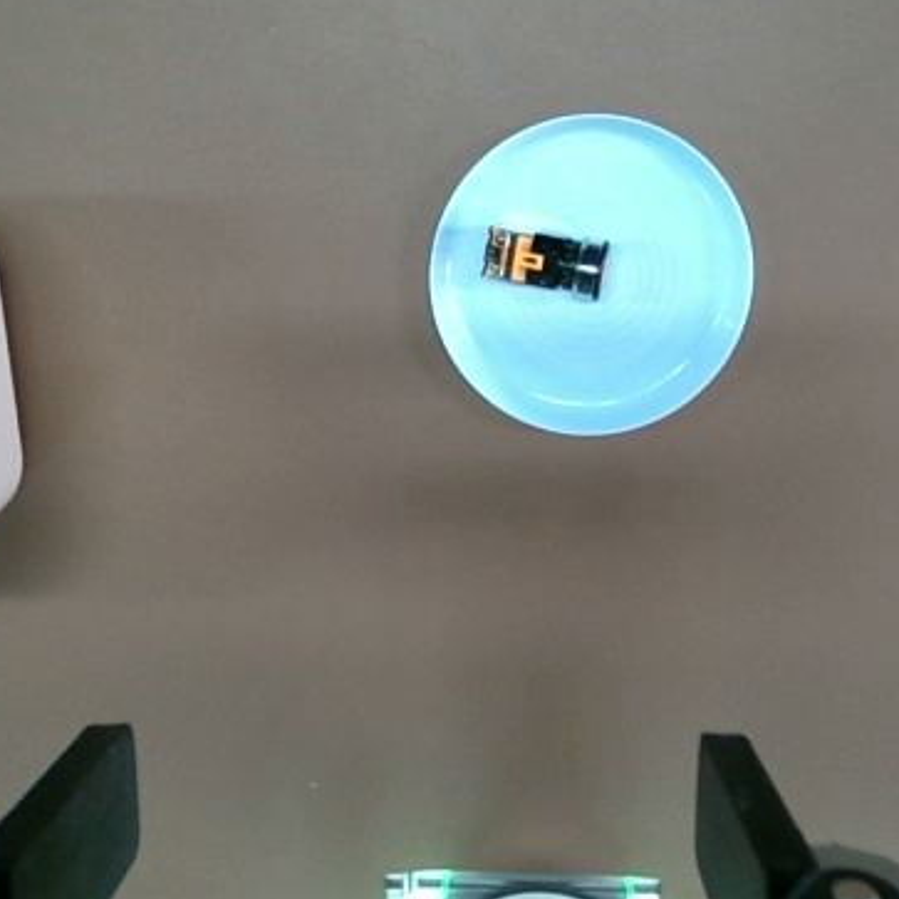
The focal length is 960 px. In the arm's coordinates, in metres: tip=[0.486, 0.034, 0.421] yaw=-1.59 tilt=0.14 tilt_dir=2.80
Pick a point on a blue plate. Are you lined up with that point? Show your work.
Blue plate: at (585, 367)
Where the gripper would land: (495, 332)
Offset right in the picture ≈ 0.053 m
Offset up in the picture ≈ -0.022 m
Picture right, in the arm's axes = (cos(yaw), sin(yaw)) = (cos(-1.59), sin(-1.59)) = (-0.019, -1.000)
Picture up, in the arm's axes = (-sin(yaw), cos(yaw)) = (1.000, -0.019)
Move = offset right × picture right + offset up × picture up = 0.053 × (-0.019, -1.000) + (-0.022) × (1.000, -0.019) = (-0.023, -0.053) m
Goal = tip + move = (0.486, 0.034) + (-0.023, -0.053) = (0.463, -0.019) m
Length of the move = √((-0.023)² + (-0.053)²) = 0.058 m
Lined up (within 0.02 m)? 0.058 ≥ 0.02, so no
